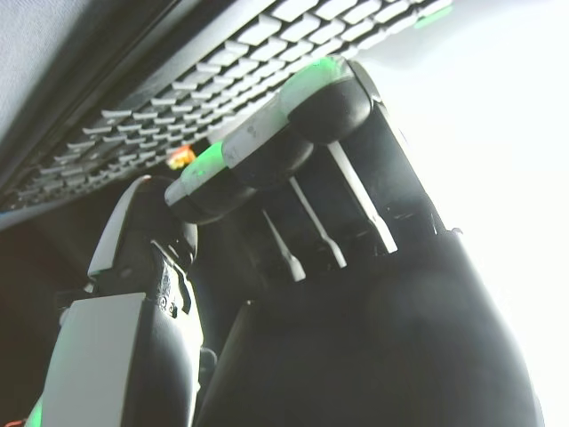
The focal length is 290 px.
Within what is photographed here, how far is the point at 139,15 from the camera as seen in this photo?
9.5cm
